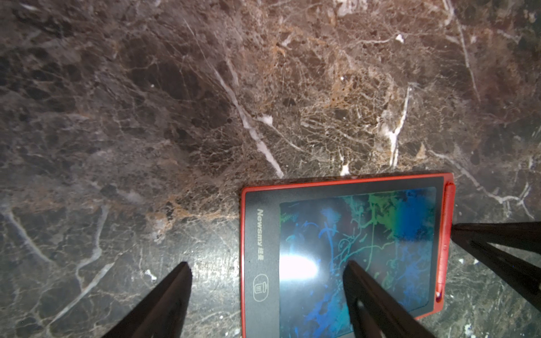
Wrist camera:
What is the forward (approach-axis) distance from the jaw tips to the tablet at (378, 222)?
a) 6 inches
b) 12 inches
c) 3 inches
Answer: c
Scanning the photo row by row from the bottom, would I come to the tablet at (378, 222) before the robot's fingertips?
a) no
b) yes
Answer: a
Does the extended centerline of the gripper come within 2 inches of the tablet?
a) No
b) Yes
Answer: a
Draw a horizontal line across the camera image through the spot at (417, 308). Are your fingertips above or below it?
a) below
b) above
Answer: b
